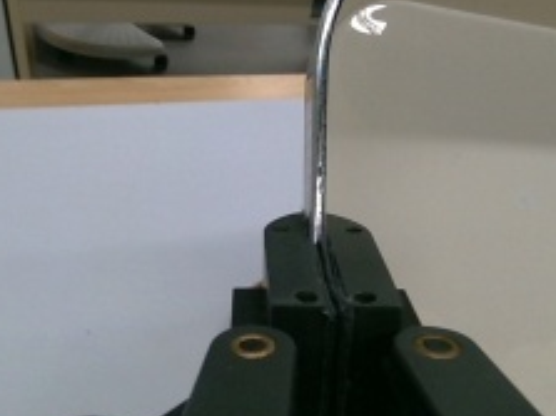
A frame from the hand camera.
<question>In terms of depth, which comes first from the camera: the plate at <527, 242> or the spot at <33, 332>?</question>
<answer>the plate at <527, 242></answer>
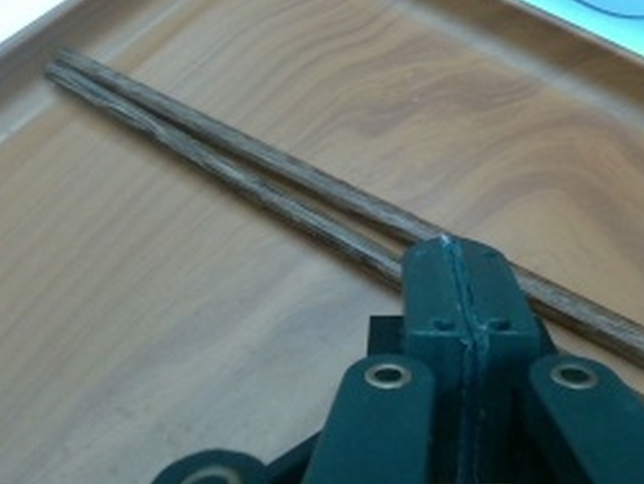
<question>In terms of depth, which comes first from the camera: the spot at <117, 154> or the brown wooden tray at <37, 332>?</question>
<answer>the brown wooden tray at <37, 332></answer>
